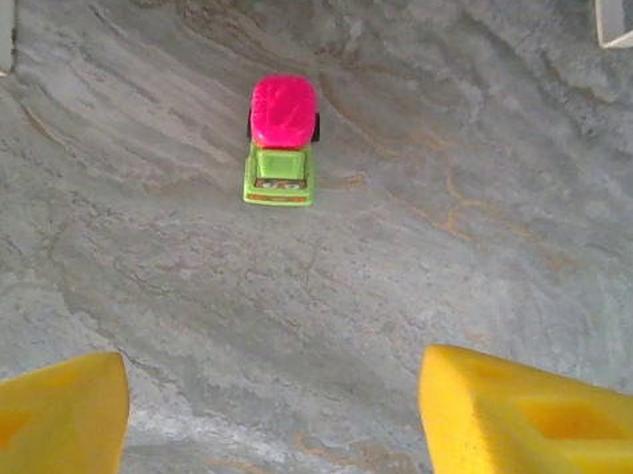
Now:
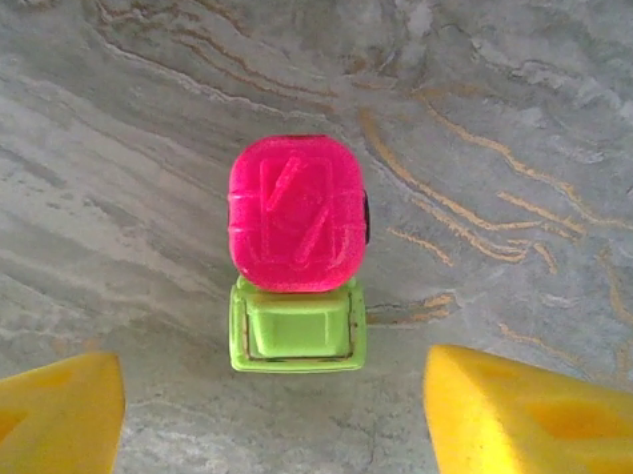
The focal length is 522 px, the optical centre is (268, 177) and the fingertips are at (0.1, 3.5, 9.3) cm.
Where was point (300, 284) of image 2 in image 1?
[282, 141]
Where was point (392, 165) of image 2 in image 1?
[335, 105]
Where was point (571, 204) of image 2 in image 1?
[429, 132]
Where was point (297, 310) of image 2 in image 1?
[280, 154]
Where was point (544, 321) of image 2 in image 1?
[411, 193]
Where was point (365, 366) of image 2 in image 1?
[313, 208]
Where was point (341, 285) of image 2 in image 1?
[302, 145]
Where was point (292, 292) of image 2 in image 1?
[278, 145]
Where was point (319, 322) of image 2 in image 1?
[290, 161]
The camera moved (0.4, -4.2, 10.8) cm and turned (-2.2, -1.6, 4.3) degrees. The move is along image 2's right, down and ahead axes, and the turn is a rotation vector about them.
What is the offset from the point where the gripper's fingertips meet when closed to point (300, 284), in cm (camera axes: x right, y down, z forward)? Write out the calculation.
Match in image 1: (282, 141)
Lens distortion: small
Corrected for the turn = (282, 141) rotated by (2.2, 1.6, -4.3) degrees = (293, 119)
Disparity in y = 119 - 284 = -165 px
Pixels from centre = 119 - 177 = -58 px
Depth = (focal length * move down - pixels from centre * move ahead) / disparity = (522 * (-4.2) - (-58) * 10.8) / (-165) = (-2192.4 - (-626.4)) / (-165) = -1566 / (-165) = 9.5 cm
Right of the camera = (x - centre x) * depth / focal length = (300 - 268) * 9.5 / 522 = 0.6 cm
Down from the camera = (y - centre y) * depth / focal length = (284 - 177) * 9.5 / 522 = 1.9 cm
Offset = (right, down, depth) - fingertips = (0.6, 1.9, 9.5) - (0.1, 3.5, 9.3) = (0.5, -1.6, 0.2) cm
If I closed now, would that point be between the fingertips? maybe
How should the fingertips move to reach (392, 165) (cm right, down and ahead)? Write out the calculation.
Match in image 1: (335, 105)
Lens distortion: small
Corrected for the turn = (335, 105) rotated by (2.2, 1.6, -4.3) degrees = (344, 79)
Disparity in y = 79 - 165 = -86 px
Pixels from centre = 79 - 177 = -98 px
Depth = (focal length * move down - pixels from centre * move ahead) / disparity = (522 * (-4.2) - (-98) * 10.8) / (-86) = (-2192.4 - (-1058.4)) / (-86) = -1134 / (-86) = 13.2 cm
Right of the camera = (x - centre x) * depth / focal length = (392 - 268) * 13.2 / 522 = 3.1 cm
Down from the camera = (y - centre y) * depth / focal length = (165 - 177) * 13.2 / 522 = -0.3 cm
Offset = (right, down, depth) - fingertips = (3.1, -0.3, 13.2) - (0.1, 3.5, 9.3) = (3.0, -3.8, 3.9) cm
If I closed now, would that point be between the fingertips? no
